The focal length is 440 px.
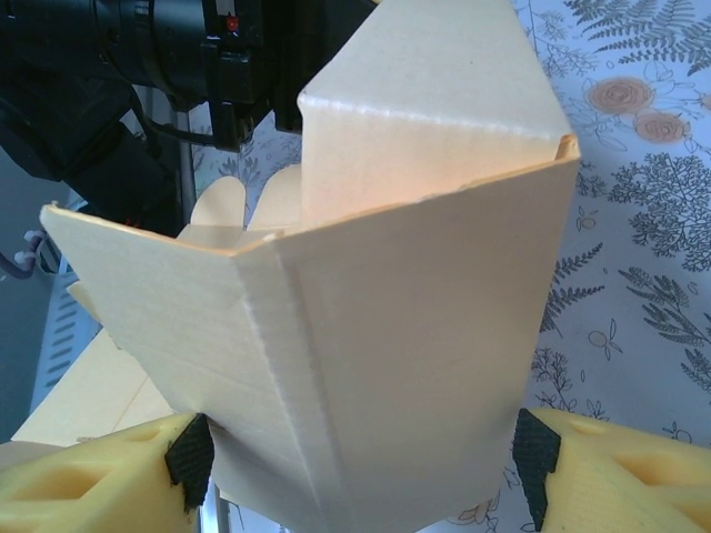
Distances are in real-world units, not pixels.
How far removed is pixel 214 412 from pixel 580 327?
0.641 ft

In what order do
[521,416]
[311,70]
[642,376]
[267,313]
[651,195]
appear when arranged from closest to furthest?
[267,313], [521,416], [311,70], [642,376], [651,195]

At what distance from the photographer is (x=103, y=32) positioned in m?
0.182

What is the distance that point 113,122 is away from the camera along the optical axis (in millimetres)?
320

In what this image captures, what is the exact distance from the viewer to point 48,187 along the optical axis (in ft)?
1.484

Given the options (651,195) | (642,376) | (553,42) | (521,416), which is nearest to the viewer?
(521,416)

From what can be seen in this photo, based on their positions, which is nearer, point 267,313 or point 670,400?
point 267,313

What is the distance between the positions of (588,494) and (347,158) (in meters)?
0.064

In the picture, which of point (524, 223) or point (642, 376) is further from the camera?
point (642, 376)

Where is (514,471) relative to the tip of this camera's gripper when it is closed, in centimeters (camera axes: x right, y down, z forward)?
(6.9, 5.6, 9.9)

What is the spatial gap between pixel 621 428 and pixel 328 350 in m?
0.057

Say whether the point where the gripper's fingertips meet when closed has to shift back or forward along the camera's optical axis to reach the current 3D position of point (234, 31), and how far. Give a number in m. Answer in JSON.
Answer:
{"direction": "forward", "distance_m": 0.057}

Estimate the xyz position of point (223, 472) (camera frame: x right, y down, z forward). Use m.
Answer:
(-0.034, 0.051, 0.107)

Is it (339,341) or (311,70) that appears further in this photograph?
(311,70)

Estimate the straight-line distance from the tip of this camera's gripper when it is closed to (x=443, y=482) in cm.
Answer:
2.6

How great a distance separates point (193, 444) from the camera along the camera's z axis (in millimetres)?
84

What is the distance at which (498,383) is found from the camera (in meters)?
0.085

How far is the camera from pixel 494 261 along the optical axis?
2.56 inches

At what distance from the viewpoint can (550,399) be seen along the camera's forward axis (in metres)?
0.205

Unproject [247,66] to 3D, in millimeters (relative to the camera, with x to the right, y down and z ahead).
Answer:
(-39, -71, 153)

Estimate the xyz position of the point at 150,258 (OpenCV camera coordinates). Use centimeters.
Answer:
(-2.9, -0.1, 6.0)

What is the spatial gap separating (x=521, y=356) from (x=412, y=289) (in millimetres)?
34

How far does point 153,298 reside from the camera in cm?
6.7

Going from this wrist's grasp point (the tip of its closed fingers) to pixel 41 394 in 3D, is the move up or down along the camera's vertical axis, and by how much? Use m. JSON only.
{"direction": "down", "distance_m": 0.052}

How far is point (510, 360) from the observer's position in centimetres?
8.2

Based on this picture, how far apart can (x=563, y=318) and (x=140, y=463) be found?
0.693ft
